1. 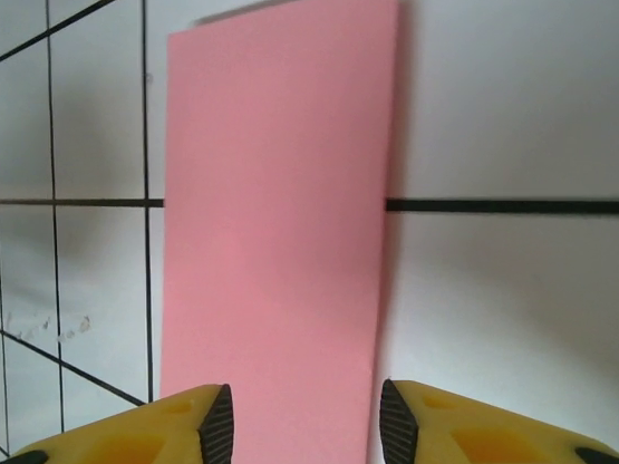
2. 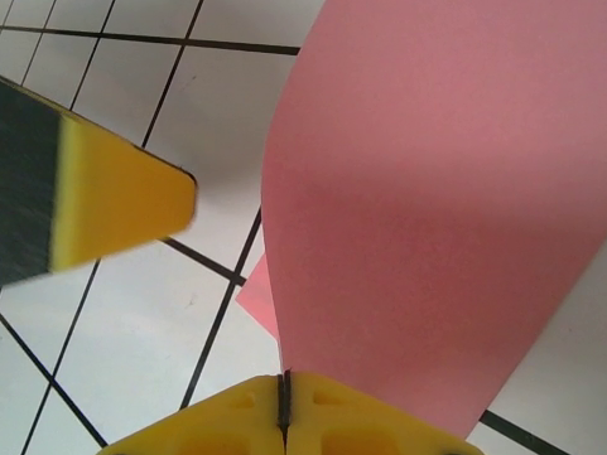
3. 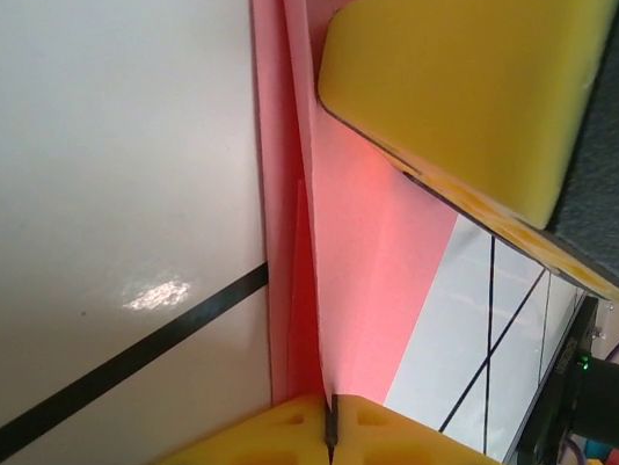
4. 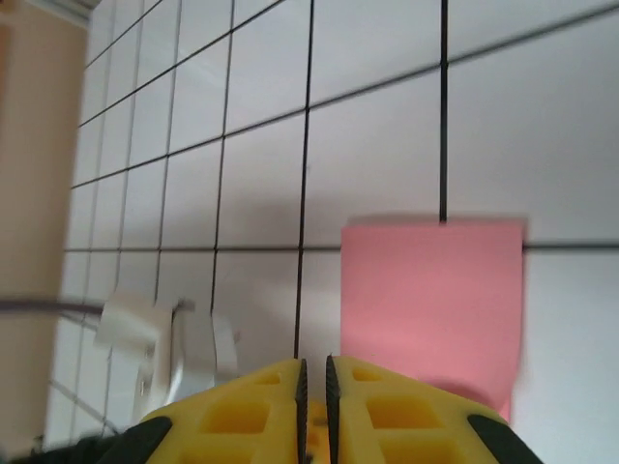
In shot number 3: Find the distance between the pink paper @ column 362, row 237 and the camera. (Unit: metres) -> Maybe 0.096 m.
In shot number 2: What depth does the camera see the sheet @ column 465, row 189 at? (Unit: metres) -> It's about 0.158 m away.
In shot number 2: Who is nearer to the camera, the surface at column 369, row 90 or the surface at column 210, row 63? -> It's the surface at column 369, row 90.
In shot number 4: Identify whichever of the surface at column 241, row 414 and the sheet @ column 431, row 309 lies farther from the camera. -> The sheet @ column 431, row 309 is further.
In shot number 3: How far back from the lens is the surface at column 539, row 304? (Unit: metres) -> It's 0.257 m away.
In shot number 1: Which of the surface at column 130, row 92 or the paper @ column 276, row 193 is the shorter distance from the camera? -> The paper @ column 276, row 193 is nearer the lens.
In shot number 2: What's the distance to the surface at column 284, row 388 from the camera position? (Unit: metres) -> I'd estimate 0.083 m.
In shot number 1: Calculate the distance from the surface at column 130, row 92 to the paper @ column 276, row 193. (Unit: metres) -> Estimated: 0.105 m.
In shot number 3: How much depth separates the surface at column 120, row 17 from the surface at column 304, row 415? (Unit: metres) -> Around 0.026 m deeper.
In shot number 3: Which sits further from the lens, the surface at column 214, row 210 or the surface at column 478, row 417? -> the surface at column 478, row 417
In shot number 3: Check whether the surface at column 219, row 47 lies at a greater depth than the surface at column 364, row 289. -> no
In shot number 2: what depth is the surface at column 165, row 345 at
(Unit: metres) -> The camera is 0.221 m from the surface at column 165, row 345.
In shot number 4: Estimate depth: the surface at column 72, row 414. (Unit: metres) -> It's 0.516 m away.
